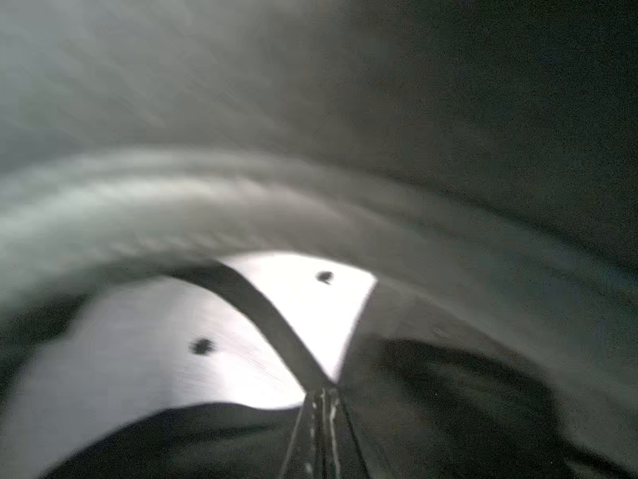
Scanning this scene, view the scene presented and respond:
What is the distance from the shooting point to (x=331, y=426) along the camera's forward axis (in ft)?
0.239

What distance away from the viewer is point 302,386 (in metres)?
0.136

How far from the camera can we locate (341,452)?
0.209ft

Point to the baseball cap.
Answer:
(137, 352)

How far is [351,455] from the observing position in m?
0.062

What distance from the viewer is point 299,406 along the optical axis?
0.132 meters
